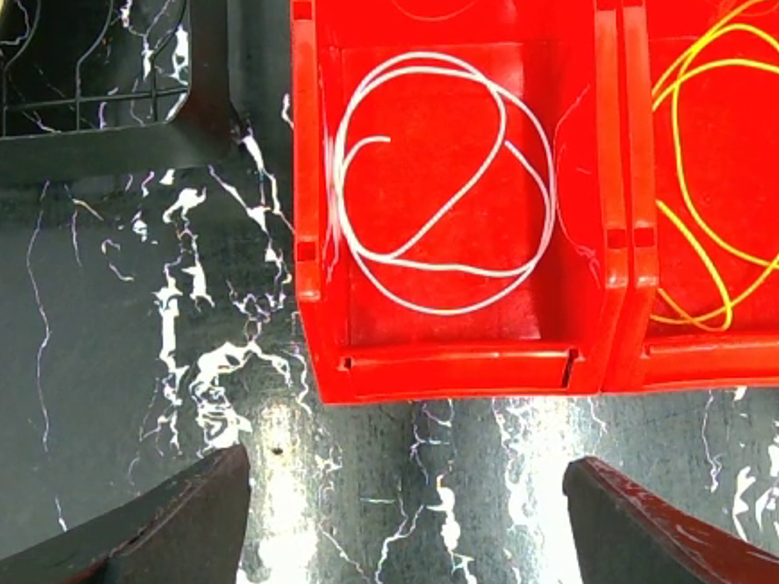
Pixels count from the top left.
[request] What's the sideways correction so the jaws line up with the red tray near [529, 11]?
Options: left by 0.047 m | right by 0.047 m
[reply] right by 0.047 m
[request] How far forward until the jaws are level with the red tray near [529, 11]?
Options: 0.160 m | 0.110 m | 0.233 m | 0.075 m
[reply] 0.233 m
